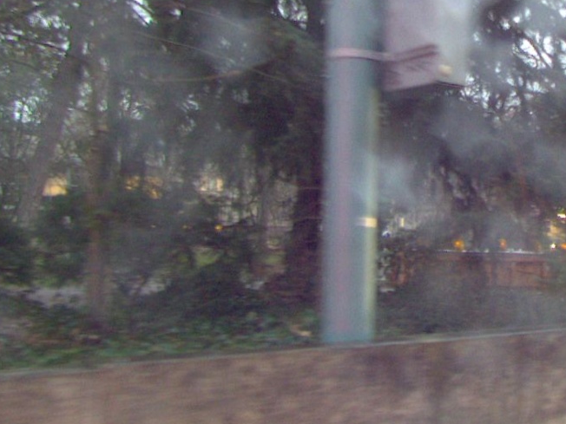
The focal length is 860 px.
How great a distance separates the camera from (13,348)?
30.5ft

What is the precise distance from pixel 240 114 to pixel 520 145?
3.86 m

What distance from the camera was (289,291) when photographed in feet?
25.6

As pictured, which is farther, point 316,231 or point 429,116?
point 316,231

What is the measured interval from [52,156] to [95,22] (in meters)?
29.7

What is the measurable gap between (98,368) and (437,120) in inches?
301

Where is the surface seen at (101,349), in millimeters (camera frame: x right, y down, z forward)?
(-1556, 1172, 7897)

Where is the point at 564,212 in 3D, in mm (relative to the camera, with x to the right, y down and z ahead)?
(3286, -5, 9720)

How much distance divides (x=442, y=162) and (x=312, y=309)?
14.2 feet

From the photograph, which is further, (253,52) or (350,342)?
(253,52)

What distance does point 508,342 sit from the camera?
900 cm

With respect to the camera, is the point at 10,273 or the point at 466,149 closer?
the point at 466,149

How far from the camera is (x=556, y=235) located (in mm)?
8835

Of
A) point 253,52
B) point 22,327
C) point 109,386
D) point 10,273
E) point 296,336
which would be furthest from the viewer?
point 10,273

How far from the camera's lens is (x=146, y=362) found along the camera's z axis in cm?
692

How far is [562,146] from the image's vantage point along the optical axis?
31.5 ft

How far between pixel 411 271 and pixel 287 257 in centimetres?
919

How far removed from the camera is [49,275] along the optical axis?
12.1 meters

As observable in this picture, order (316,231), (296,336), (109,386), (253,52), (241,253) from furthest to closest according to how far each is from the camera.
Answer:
(316,231), (241,253), (253,52), (109,386), (296,336)

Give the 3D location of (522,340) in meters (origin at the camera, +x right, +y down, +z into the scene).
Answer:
(2.63, 1.37, 9.21)

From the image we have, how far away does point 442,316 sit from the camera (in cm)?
1166

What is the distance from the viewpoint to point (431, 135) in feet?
40.5

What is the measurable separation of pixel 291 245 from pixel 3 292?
8601 mm
